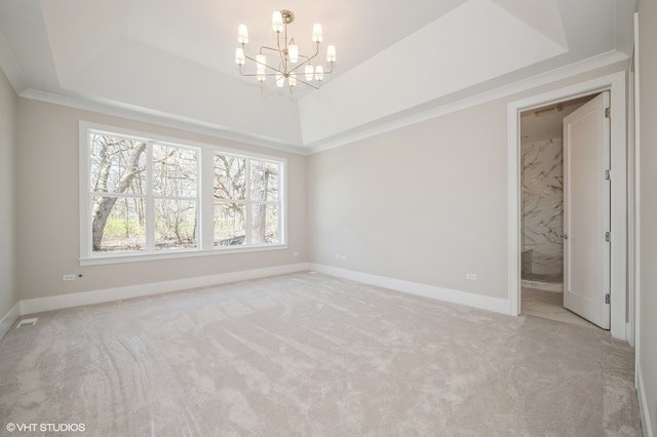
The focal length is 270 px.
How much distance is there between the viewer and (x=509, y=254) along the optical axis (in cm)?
332

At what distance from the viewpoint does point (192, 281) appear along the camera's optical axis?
4707 mm

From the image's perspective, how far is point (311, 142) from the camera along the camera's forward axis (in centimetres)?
556

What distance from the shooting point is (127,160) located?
4254mm

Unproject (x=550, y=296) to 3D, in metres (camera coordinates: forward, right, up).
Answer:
(4.16, 3.37, -1.19)

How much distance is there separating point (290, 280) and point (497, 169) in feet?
12.5

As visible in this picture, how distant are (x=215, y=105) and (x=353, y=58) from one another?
227 cm

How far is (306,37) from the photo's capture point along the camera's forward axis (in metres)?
3.37

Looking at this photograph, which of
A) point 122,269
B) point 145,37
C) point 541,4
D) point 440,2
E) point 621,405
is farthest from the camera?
point 122,269

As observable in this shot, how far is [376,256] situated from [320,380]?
3.07 m

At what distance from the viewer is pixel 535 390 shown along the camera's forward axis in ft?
6.10

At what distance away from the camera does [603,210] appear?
286 centimetres

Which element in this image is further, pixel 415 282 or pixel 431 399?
pixel 415 282

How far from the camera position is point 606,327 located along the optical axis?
110 inches

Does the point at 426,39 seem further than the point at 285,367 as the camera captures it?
Yes

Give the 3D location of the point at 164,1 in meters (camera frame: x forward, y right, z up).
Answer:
(2.81, -1.68, 2.22)

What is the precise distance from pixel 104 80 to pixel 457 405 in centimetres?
497

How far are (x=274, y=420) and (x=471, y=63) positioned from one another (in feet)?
12.8

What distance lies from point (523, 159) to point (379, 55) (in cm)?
434

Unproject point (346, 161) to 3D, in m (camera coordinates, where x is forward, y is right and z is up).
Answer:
(5.44, 0.36, 1.13)

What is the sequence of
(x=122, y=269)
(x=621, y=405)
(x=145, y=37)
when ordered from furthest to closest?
(x=122, y=269)
(x=145, y=37)
(x=621, y=405)

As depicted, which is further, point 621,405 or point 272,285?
point 272,285

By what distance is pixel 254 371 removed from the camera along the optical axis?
2.11m
